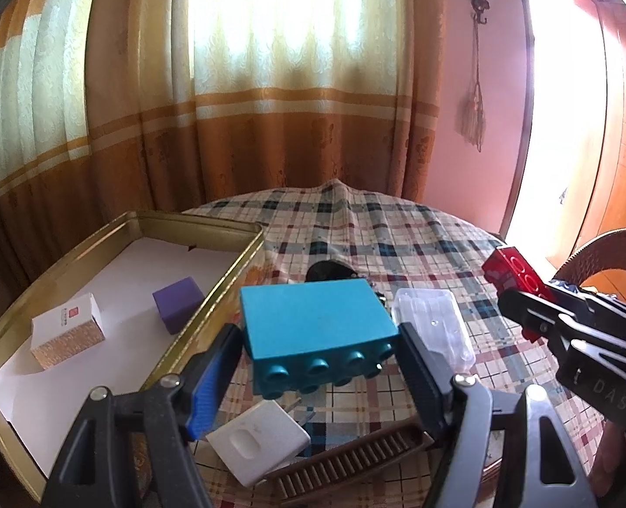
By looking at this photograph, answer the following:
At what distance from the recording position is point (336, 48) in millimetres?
510

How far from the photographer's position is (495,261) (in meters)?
0.138

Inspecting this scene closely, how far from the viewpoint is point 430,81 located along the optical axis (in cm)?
49.5

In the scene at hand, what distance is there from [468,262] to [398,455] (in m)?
0.235

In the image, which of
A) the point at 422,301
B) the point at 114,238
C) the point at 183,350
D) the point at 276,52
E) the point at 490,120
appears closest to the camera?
the point at 183,350

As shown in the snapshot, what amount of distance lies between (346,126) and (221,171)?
348 mm

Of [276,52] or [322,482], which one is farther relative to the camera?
[276,52]

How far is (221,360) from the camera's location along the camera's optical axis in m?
0.089

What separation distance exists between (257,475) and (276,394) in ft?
0.185

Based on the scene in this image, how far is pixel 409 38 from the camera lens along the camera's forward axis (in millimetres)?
440

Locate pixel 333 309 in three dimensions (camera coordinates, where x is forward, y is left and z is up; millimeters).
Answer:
(110, -9, -23)

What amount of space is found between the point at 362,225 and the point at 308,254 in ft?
0.323

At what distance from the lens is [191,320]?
0.457ft

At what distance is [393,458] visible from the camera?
108 millimetres

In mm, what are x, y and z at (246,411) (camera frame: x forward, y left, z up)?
(128, 38, -88)

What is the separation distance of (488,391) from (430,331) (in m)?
0.118

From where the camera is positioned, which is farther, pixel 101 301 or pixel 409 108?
pixel 409 108

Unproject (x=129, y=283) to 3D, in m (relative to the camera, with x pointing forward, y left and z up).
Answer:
(0.229, 0.191, -0.030)

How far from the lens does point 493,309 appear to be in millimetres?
210

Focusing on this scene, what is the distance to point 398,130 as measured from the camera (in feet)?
1.905

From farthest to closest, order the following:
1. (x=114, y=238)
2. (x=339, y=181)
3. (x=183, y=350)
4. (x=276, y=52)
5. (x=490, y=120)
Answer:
(x=490, y=120) → (x=276, y=52) → (x=339, y=181) → (x=114, y=238) → (x=183, y=350)

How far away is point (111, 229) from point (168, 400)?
0.282 metres

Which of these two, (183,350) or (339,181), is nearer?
(183,350)
